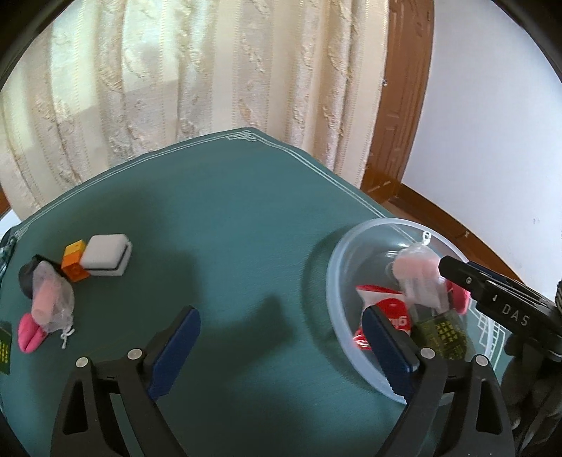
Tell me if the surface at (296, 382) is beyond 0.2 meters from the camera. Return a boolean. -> False
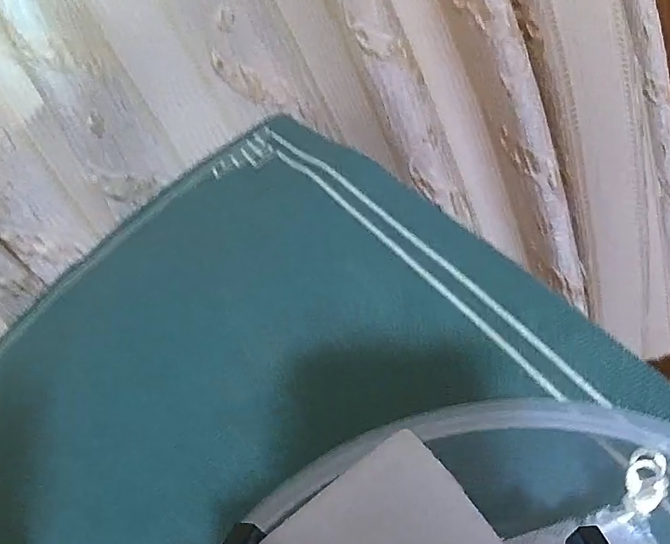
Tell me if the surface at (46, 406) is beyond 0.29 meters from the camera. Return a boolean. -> True
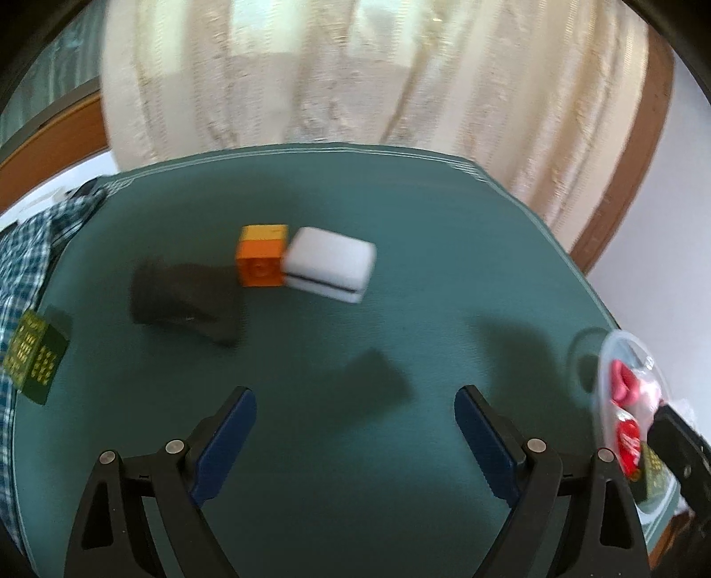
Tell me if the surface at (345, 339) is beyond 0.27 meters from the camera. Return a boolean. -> False
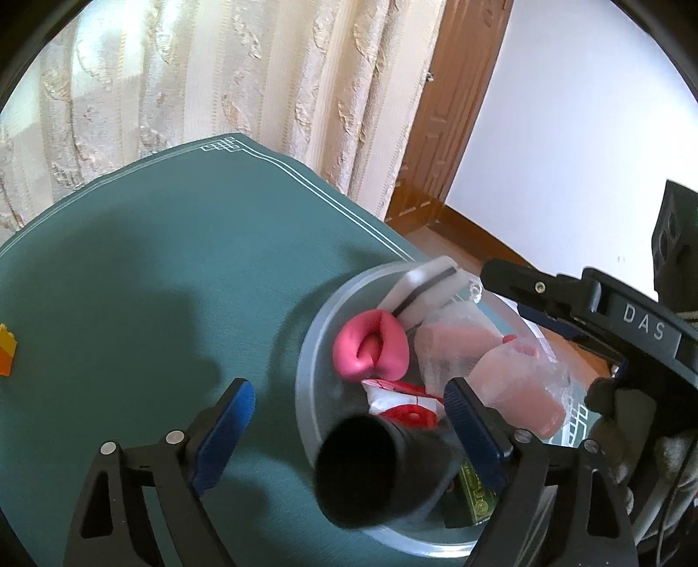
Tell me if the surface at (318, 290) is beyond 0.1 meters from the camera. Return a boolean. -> True
